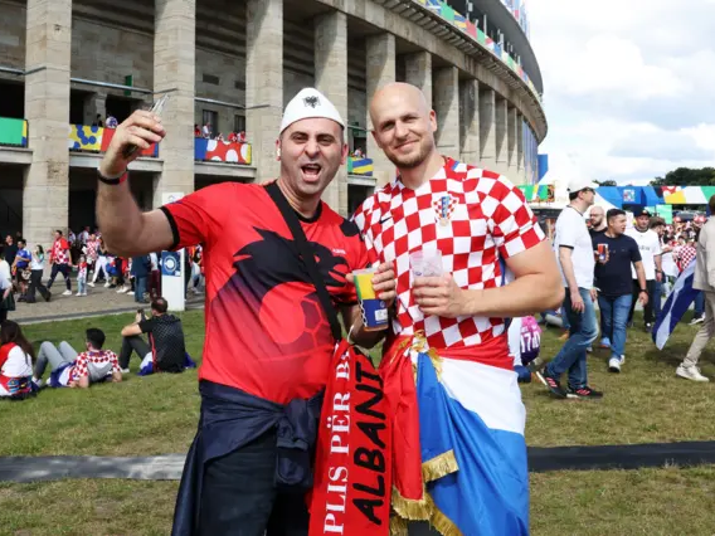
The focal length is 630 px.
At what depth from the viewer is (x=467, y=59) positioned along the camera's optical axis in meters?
41.9

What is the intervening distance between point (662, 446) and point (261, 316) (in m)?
4.88

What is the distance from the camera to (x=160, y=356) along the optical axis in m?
9.40

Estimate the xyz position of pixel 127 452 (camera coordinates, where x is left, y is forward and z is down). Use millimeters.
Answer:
(2150, 5876, 1726)

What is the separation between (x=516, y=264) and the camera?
97.4 inches

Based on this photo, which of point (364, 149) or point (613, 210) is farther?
point (364, 149)

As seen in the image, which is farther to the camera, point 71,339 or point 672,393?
point 71,339

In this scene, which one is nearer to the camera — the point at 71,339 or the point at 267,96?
the point at 71,339

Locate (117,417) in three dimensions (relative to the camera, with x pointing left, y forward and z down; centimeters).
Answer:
(272, 712, 169)

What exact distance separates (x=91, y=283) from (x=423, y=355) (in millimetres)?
22775

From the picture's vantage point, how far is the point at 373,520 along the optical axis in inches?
86.1

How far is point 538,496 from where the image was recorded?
4.68 metres

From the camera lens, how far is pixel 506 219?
246 centimetres

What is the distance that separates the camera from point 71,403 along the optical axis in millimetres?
7899

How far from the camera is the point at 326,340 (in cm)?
241

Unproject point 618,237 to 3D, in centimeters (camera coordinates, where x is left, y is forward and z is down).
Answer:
(-369, 903, -44)

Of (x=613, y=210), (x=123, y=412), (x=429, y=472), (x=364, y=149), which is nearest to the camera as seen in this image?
(x=429, y=472)

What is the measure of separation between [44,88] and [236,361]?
22503mm

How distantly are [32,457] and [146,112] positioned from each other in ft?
15.7

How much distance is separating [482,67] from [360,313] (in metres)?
45.1

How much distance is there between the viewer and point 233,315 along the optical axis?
7.74ft

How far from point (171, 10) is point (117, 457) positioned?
2276 cm

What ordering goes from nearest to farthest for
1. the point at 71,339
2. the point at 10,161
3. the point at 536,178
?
the point at 71,339
the point at 10,161
the point at 536,178
